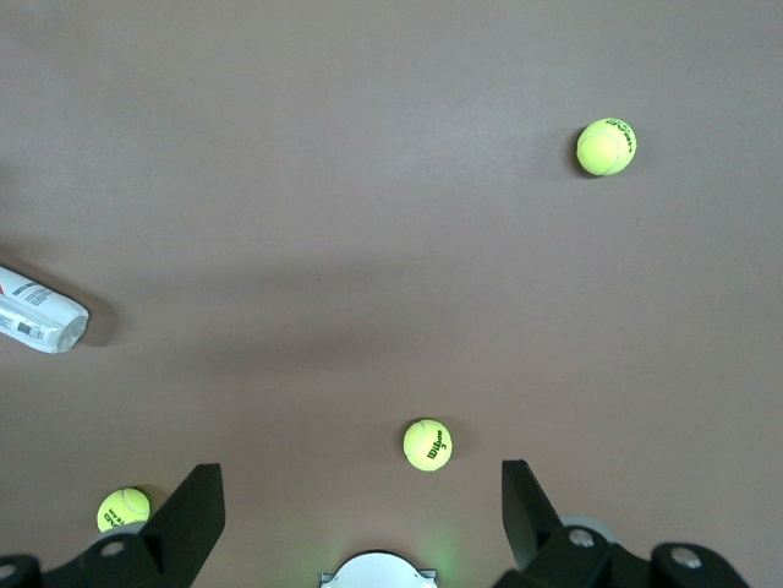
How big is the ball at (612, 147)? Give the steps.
Physical span ≈ 6.4 cm
Edges: (578, 147), (635, 147)
Span in pixels = 635 − 578 = 57 px
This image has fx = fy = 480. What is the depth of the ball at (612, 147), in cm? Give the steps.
Distance = focal length × physical span / span in pixels = 480 × 6.4 / 57 = 53.9 cm
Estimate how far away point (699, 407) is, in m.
0.683
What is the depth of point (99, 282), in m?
0.659
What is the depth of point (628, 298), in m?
0.649
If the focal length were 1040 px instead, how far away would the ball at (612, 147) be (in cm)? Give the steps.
Distance = focal length × physical span / span in pixels = 1040 × 6.4 / 57 = 116.8 cm
